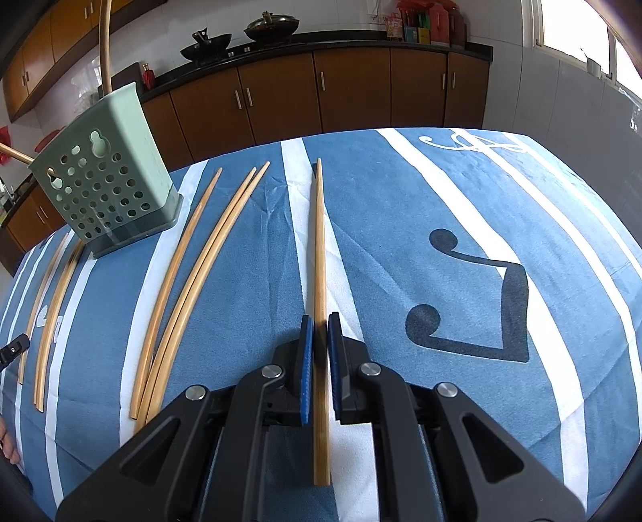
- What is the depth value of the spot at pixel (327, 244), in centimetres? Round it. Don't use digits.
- seventeen centimetres
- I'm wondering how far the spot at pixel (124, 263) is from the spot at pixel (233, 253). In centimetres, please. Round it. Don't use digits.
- twelve centimetres
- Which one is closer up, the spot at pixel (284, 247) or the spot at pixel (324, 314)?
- the spot at pixel (324, 314)
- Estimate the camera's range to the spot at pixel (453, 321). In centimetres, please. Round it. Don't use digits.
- twelve centimetres
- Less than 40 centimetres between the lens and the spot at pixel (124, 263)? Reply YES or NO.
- YES
